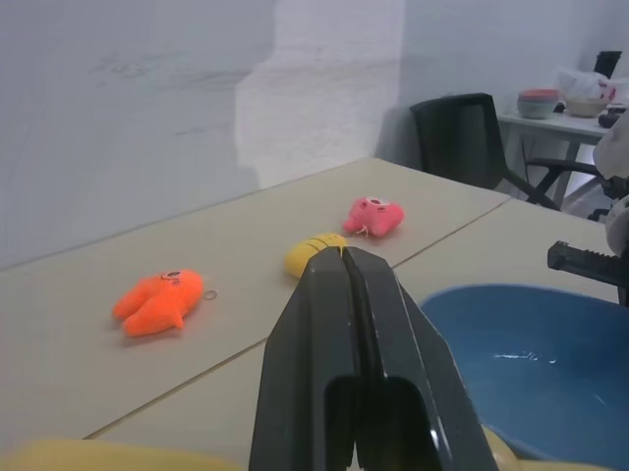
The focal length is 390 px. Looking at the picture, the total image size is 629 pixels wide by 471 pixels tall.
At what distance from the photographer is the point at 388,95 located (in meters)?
0.921

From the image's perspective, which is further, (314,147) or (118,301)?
(314,147)

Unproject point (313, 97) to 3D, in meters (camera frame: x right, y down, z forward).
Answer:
(-0.003, -0.284, 0.785)

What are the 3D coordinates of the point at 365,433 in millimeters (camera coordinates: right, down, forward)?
(8, 32, 63)

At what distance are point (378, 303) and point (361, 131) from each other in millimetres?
885

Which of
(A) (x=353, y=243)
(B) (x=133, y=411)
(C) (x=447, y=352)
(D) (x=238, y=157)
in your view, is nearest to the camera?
(C) (x=447, y=352)

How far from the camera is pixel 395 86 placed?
92.4cm

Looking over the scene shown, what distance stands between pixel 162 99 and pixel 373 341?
2.110 ft

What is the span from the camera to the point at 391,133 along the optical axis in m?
0.973

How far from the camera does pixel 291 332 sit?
0.068 m

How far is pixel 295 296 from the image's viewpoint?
0.254 ft

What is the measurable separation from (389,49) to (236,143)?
1.443 ft

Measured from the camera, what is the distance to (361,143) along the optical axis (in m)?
0.921

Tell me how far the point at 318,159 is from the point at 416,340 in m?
0.808

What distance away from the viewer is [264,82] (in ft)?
2.306

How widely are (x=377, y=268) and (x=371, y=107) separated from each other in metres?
0.889

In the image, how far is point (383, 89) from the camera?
90.5 centimetres

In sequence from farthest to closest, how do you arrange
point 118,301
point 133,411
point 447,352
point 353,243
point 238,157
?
point 238,157 > point 353,243 > point 118,301 > point 133,411 > point 447,352

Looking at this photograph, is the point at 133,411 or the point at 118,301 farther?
the point at 118,301

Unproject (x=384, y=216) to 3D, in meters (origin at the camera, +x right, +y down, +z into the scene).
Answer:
(0.104, -0.031, 0.574)

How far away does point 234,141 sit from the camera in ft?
2.301

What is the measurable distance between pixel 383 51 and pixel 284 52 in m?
0.273

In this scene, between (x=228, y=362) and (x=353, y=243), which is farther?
(x=353, y=243)
